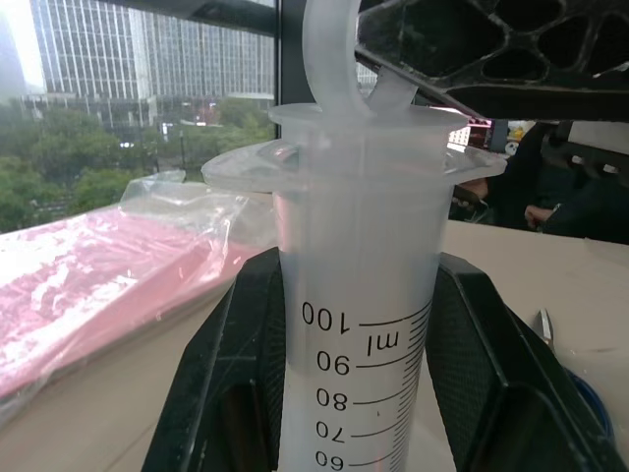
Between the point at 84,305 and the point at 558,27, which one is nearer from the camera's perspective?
the point at 558,27

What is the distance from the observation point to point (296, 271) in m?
0.08

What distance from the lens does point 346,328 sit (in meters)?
0.08

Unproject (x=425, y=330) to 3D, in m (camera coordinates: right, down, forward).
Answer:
(0.024, 0.021, 0.086)

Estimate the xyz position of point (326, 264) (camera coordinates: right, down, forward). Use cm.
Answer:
(0.2, 0.5, 7.4)

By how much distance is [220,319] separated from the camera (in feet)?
0.23

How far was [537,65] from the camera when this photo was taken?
0.06 meters

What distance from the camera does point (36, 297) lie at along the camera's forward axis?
278 millimetres

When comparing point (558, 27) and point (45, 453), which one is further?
point (45, 453)

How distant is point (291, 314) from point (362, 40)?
0.05m

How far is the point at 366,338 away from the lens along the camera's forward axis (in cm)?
7.7

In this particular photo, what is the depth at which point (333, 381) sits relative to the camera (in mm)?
81

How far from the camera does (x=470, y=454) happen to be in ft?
0.21

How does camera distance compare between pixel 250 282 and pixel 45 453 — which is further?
pixel 45 453

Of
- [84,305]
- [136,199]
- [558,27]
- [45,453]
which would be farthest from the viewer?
[136,199]

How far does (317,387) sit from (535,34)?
7.6cm

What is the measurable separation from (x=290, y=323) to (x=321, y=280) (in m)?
0.01

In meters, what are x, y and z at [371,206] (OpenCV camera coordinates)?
(0.010, -0.005, 0.069)

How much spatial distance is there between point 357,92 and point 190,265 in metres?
0.30

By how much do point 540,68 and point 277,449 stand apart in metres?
0.08

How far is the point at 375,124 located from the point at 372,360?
46 millimetres

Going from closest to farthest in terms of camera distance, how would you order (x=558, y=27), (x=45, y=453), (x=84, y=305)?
(x=558, y=27) < (x=45, y=453) < (x=84, y=305)

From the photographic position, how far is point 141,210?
1.433ft
